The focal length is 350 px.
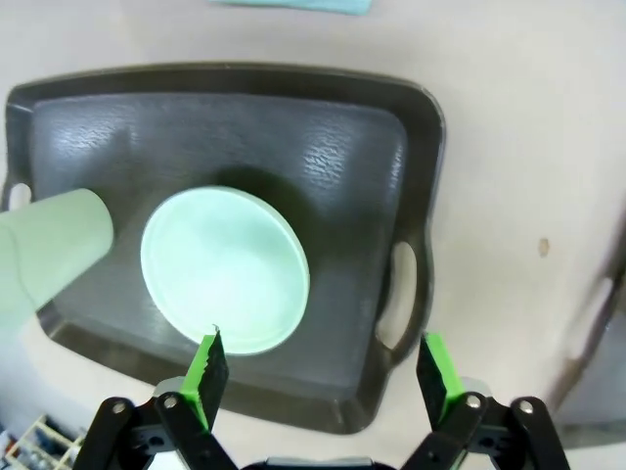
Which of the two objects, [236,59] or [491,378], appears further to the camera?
[491,378]

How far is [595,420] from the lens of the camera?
0.272 m

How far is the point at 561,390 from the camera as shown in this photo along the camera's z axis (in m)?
0.268

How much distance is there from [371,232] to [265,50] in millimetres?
145

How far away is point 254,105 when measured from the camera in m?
0.226

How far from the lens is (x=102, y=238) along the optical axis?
267 millimetres

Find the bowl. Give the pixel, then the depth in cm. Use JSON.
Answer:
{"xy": [226, 269], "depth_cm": 26.1}

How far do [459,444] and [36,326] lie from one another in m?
0.520

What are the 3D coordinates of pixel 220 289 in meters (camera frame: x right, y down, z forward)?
(-0.071, 0.035, 0.260)

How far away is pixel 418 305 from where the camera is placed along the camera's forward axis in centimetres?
22.4

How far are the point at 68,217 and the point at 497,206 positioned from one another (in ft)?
1.033

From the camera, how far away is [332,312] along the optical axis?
27.2cm

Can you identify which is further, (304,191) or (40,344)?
(40,344)

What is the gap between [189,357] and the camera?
320 millimetres

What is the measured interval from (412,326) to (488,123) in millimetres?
145

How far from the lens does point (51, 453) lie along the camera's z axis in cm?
210.7

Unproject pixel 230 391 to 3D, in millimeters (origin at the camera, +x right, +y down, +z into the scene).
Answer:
(-80, 141, 314)
